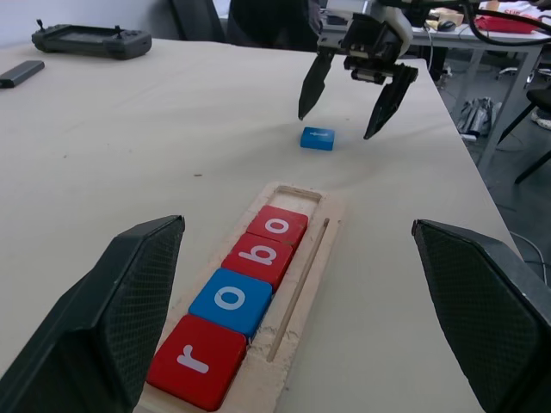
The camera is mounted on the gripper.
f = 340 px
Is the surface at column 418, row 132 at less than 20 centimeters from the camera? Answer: nope
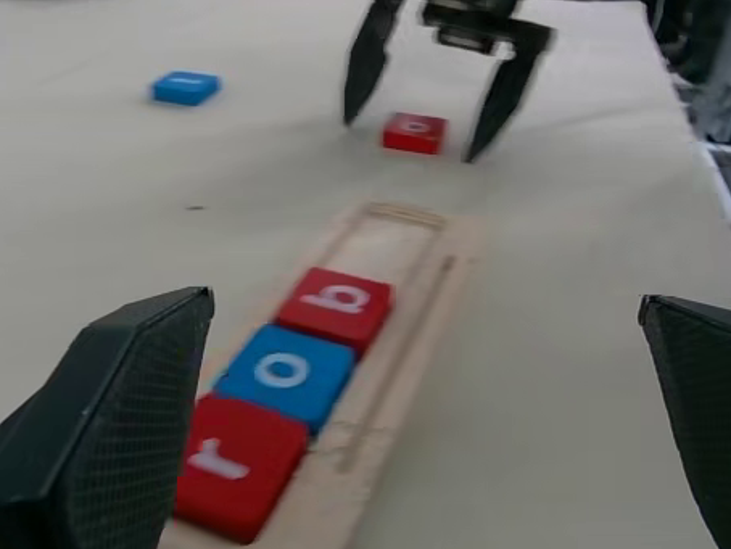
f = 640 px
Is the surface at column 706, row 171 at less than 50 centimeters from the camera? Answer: yep
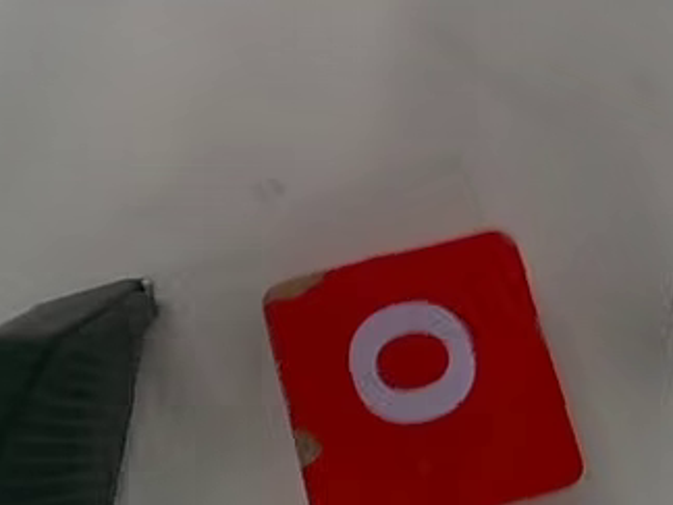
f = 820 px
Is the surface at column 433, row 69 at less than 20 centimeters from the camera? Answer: yep
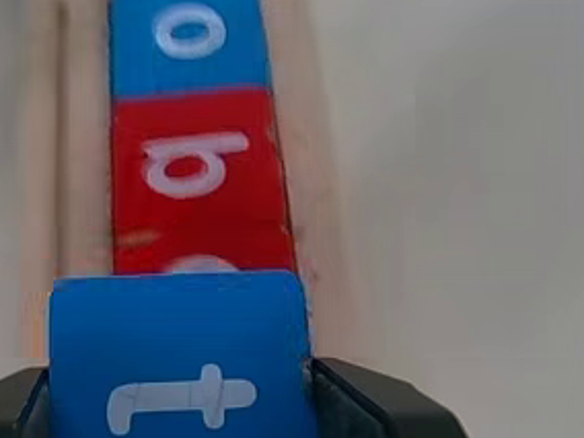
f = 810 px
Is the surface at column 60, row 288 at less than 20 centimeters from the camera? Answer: yep
